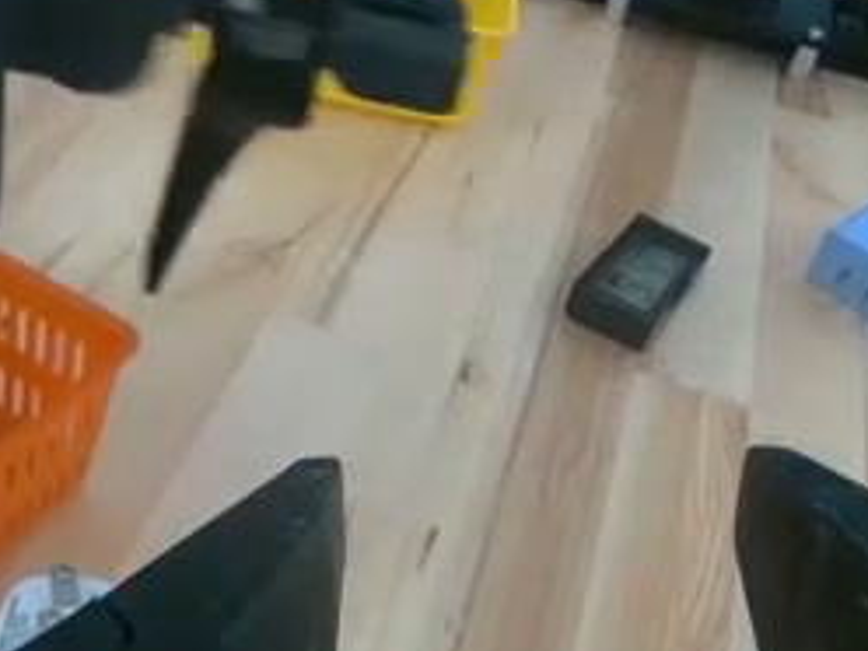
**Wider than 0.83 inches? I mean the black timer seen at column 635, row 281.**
Yes.

